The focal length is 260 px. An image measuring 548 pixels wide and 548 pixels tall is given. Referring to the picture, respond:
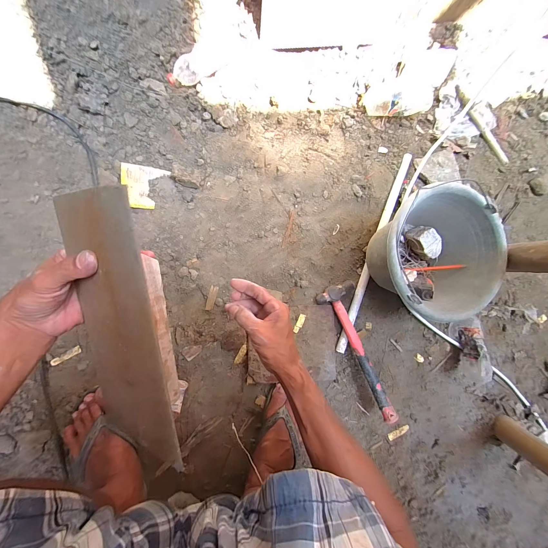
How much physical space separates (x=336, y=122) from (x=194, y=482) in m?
0.893

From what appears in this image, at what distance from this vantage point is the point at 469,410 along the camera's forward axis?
25.37 inches

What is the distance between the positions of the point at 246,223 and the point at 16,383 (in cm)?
45.0

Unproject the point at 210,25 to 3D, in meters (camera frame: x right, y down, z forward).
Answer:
(-0.128, -0.502, 0.517)

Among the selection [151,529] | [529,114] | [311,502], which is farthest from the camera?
[529,114]

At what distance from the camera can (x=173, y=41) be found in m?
0.505

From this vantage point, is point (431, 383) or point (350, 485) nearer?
point (350, 485)

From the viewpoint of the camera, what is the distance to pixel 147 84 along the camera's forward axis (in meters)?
0.515

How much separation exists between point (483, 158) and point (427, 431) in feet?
2.346

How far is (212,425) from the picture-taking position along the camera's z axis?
21.71 inches

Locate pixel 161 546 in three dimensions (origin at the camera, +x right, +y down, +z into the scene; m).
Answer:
(-0.139, 0.338, 0.318)

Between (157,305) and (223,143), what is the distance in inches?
17.27

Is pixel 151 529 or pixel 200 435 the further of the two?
pixel 200 435

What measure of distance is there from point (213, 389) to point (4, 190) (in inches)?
22.59

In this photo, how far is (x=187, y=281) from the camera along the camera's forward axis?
1.844ft

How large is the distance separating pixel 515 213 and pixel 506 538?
2.656ft

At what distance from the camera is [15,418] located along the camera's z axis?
48.4 centimetres

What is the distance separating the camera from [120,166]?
0.531 meters

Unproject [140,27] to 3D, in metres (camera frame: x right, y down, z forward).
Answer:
(-0.255, -0.472, 0.489)

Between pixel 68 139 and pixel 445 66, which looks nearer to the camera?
pixel 68 139

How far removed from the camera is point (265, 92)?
60.2cm

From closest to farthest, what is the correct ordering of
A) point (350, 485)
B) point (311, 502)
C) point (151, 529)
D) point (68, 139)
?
point (311, 502) < point (350, 485) < point (151, 529) < point (68, 139)

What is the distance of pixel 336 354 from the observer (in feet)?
1.963
